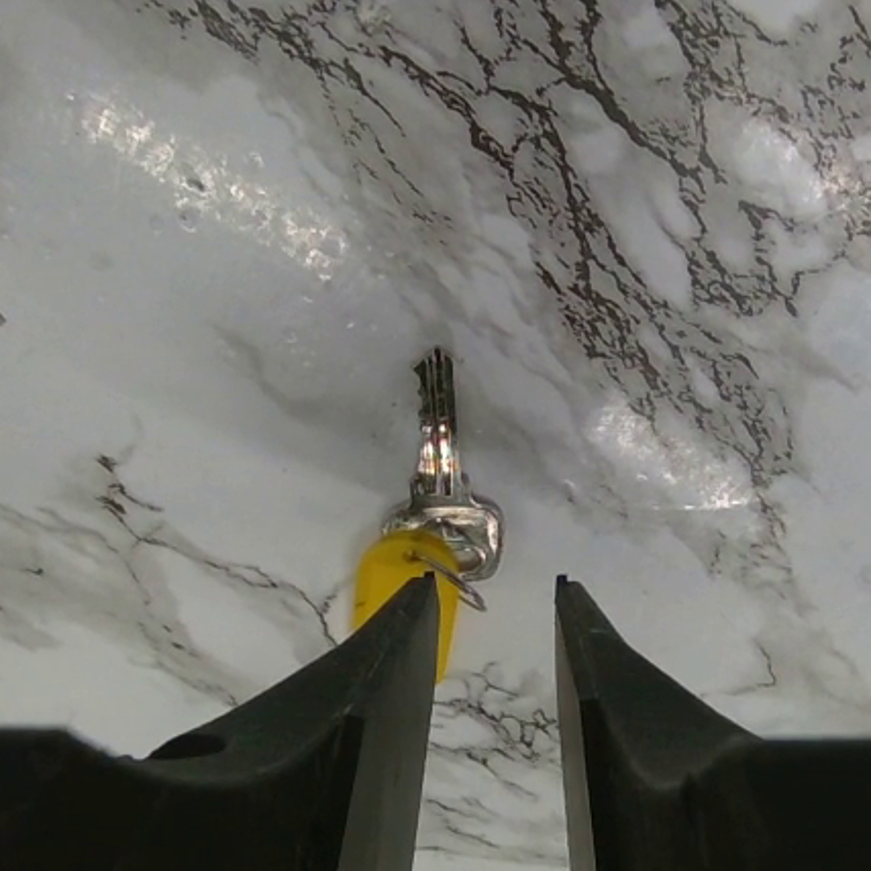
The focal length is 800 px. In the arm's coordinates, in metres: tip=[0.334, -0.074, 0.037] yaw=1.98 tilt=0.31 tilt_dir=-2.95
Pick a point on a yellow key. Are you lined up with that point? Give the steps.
Yellow key: pixel (398, 557)
Where the gripper would land: (492, 532)
Gap right in the picture ~ -0.019 m
Gap up in the picture ~ -0.004 m
Picture right, in the arm's axes = (cos(yaw), sin(yaw)) = (cos(1.98), sin(1.98)) = (-0.398, 0.917)
Picture up, in the arm's axes = (-sin(yaw), cos(yaw)) = (-0.917, -0.398)
Move = gap right * picture right + gap up * picture up = -0.019 * (-0.398, 0.917) + (-0.004) * (-0.917, -0.398) = (0.011, -0.016) m
New position = tip + move = (0.334, -0.074) + (0.011, -0.016) = (0.345, -0.090) m
Distance to move = sqrt(0.011**2 + (-0.016)**2) = 0.019 m
Lined up (within 0.02 m)? 0.019 < 0.02, so yes
